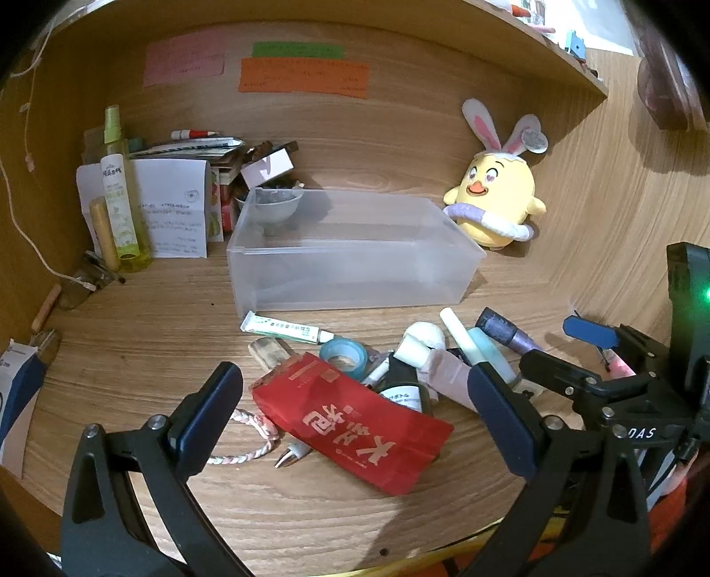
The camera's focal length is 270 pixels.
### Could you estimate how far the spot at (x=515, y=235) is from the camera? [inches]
14 in

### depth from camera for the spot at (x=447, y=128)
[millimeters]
427 mm

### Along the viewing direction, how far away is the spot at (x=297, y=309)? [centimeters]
27 cm

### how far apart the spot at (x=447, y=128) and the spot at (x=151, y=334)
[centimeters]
55 cm

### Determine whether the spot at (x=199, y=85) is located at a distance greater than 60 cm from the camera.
no

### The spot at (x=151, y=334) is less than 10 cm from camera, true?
no

